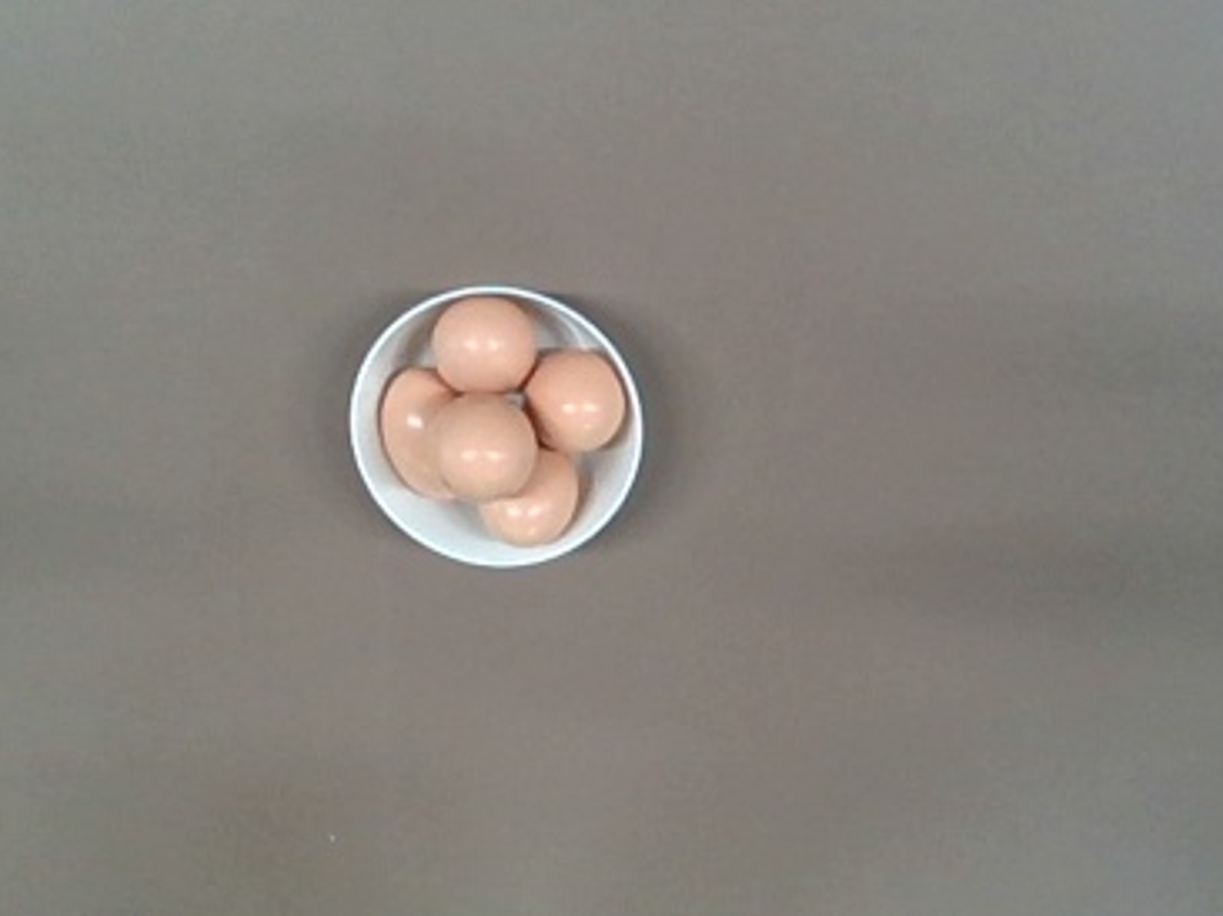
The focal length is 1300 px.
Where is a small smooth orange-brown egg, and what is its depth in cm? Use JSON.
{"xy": [482, 432], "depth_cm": 49.4}
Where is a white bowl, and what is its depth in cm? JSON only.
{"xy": [446, 526], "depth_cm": 55.3}
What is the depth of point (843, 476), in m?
0.579
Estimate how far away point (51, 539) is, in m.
0.599
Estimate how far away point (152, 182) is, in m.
0.540
